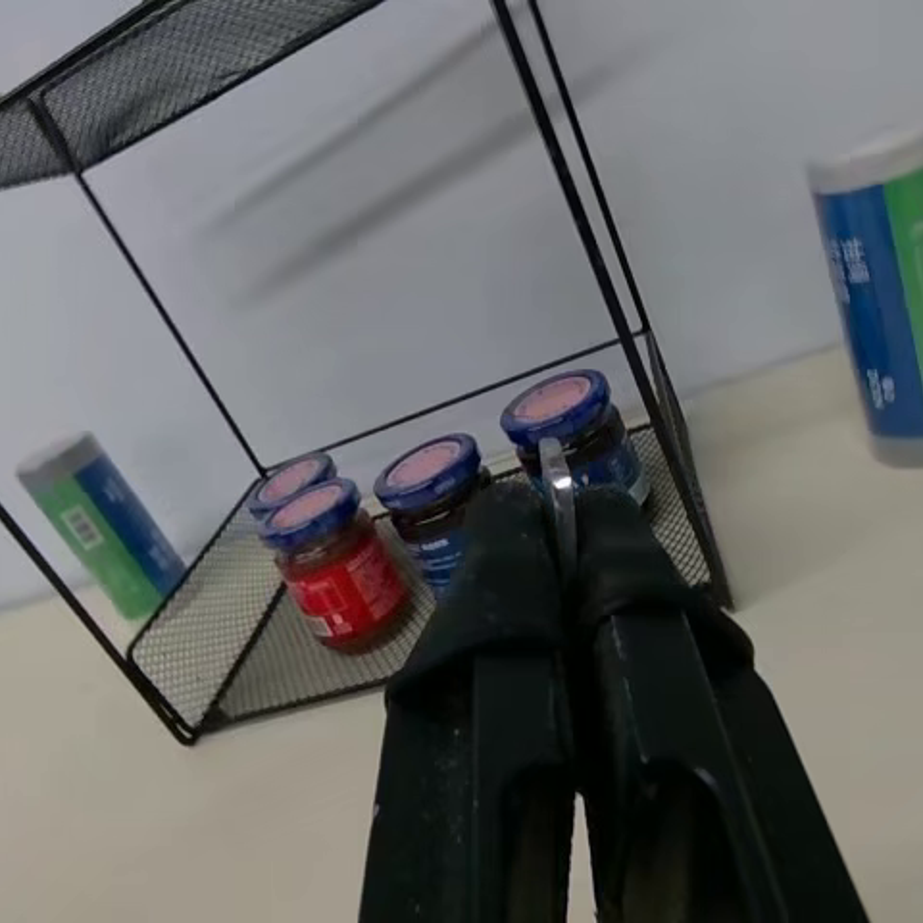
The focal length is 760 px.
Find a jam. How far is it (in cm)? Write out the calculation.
Position in the image: (341, 577)
Edges: (300, 494), (373, 640)
Size in the image = sqrt((373 - 300)^2 + (640 - 494)^2) = 163 px
Real size: about 8.7 cm
Depth = focal length * real size / size in the image = 760 * 8.7 / 163 = 40.6 cm
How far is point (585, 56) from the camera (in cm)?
41.9
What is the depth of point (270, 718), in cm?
39.5
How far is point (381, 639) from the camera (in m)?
0.40
